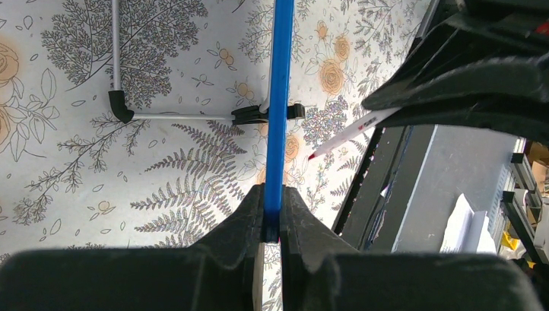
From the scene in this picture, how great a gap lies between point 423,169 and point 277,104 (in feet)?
1.63

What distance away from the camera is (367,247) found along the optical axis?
1.482 feet

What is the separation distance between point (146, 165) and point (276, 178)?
184 mm

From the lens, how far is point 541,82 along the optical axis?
14.6cm

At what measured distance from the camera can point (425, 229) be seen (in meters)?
0.55

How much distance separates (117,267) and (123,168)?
243mm

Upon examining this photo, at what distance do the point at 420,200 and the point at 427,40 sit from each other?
1.223ft

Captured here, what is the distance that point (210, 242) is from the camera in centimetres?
8.0

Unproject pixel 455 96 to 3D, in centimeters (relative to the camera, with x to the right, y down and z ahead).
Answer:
(11.4, -3.7, 20.1)

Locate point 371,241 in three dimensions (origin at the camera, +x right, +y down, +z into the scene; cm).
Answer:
(13.6, 12.0, 45.6)

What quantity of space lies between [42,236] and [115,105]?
10.3cm

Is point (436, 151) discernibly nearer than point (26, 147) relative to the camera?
No

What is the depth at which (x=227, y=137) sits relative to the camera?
30.9 centimetres

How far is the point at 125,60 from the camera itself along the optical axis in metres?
0.25

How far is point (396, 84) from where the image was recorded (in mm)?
232

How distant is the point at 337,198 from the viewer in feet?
1.34

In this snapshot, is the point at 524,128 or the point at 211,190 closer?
the point at 524,128

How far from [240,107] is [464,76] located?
193 mm

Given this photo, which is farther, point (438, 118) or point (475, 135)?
point (475, 135)

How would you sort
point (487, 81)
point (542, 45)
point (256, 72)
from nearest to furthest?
point (542, 45) < point (487, 81) < point (256, 72)

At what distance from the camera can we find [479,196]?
27.42 inches

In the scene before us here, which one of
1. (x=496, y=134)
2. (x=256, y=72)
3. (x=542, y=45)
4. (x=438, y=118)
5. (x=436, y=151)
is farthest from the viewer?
(x=496, y=134)

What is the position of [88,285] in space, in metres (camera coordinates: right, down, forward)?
(-0.018, 0.013, 0.032)
